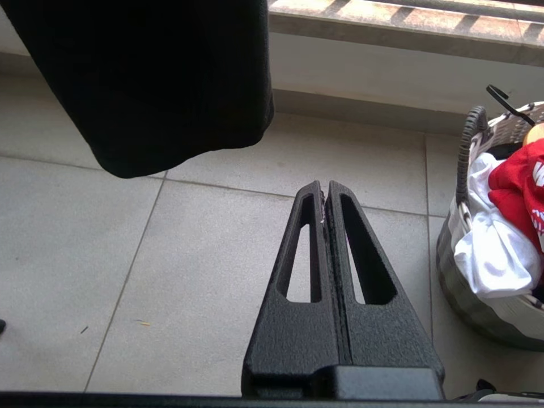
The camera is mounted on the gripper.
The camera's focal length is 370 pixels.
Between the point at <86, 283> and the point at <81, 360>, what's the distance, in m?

0.140 m.

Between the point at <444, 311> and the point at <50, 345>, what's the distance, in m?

0.730 m.

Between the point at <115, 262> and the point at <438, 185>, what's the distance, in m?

0.714 m.

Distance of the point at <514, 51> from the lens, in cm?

66.2 cm.

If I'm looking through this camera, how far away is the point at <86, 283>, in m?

0.724 m.

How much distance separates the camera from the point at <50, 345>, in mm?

671 mm.

